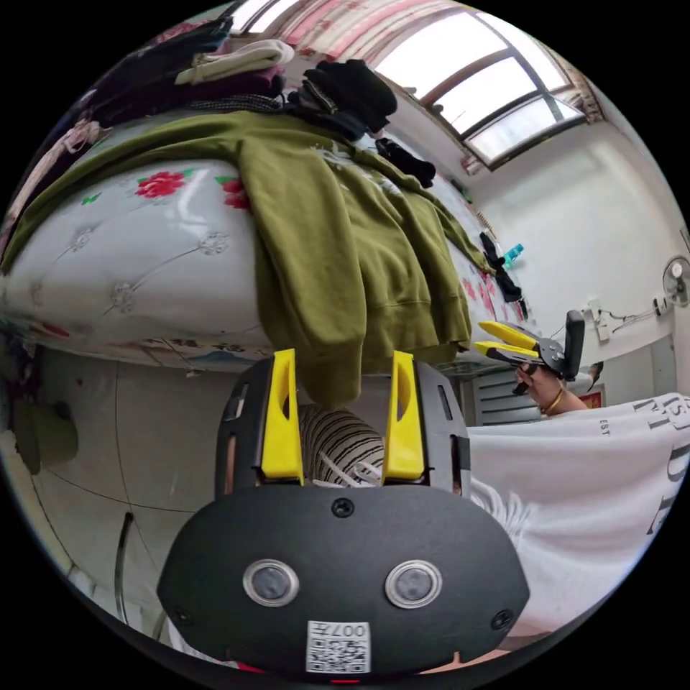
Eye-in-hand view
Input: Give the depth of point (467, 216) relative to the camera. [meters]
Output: 1.031 m.
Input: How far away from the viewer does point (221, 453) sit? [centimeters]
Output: I'd say 6.2 cm.
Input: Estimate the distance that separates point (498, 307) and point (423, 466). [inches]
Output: approx 34.6 in
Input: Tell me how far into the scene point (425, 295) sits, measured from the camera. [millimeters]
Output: Roughly 307 mm from the viewpoint.
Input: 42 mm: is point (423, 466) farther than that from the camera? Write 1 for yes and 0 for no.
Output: 1
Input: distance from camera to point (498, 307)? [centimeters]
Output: 67.4 cm from the camera.
